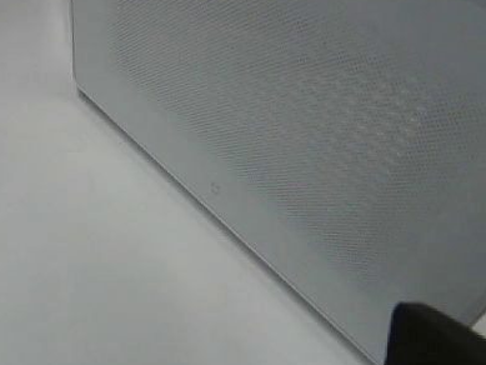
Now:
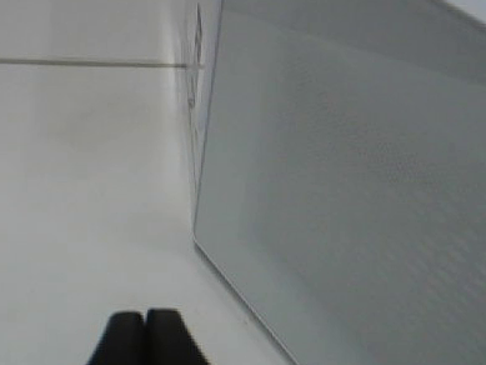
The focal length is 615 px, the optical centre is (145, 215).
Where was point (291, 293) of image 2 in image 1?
[146, 102]
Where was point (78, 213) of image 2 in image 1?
out of view
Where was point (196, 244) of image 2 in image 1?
[79, 89]
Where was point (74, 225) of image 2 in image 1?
out of view
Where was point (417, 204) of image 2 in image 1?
out of view
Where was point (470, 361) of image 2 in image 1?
[250, 103]
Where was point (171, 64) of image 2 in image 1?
out of view
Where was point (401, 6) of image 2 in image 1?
out of view
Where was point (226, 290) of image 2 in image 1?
[104, 124]
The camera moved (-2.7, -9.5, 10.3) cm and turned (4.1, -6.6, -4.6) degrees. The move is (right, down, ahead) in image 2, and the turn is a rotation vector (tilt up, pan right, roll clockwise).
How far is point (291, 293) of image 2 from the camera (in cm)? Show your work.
Same point in image 1: (146, 102)
Lens distortion: small
With the camera's turn undone = (146, 102) rotated by (-4.1, 6.6, 4.6) degrees = (224, 150)
Disparity in y = 150 - 293 = -143 px
Pixels from centre = 150 - 215 = -65 px
Depth = (focal length × move down - pixels from centre × move ahead) / disparity = (615 × (-9.5) - (-65) × 10.3) / (-143) = (-5842.5 - (-669.5)) / (-143) = -5173 / (-143) = 36.2 cm
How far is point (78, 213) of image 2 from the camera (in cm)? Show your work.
Same point in image 1: out of view, so can't triangulate
Depth ≈ 49.1 cm
